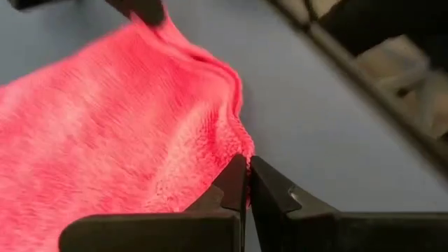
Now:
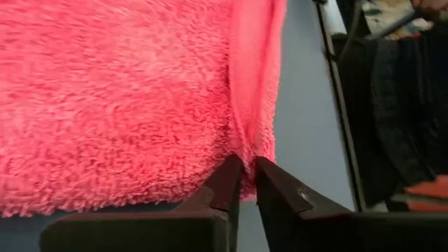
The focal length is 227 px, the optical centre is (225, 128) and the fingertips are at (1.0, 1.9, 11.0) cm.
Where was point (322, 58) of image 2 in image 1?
[292, 34]
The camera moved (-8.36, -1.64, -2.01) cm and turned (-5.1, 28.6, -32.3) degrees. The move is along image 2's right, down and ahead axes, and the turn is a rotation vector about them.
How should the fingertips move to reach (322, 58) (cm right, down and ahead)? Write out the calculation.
Same point in image 1: (292, 34)
Lens distortion: small
With the camera's turn undone = (292, 34) rotated by (5.1, -28.6, 32.3) degrees = (227, 36)
Shift in x = 227 - 322 = -95 px
Pixels from centre = 227 - 225 = 2 px
Depth = (focal length * move right - pixels from centre * move ahead) / shift = (227 * (-8.36) - 2 * (-2.01)) / (-95) = (-1897.72 - (-4.02)) / (-95) = -1893.7 / (-95) = 19.9 cm
Right of the camera = (x - centre x) * depth / focal length = (322 - 225) * 19.9 / 227 = 8.5 cm
Down from the camera = (y - centre y) * depth / focal length = (58 - 128) * 19.9 / 227 = -6.1 cm
Offset = (right, down, depth) - fingertips = (8.5, -6.1, 19.9) - (1.0, 1.9, 11.0) = (7.5, -8.0, 8.9) cm
Between the fingers? no
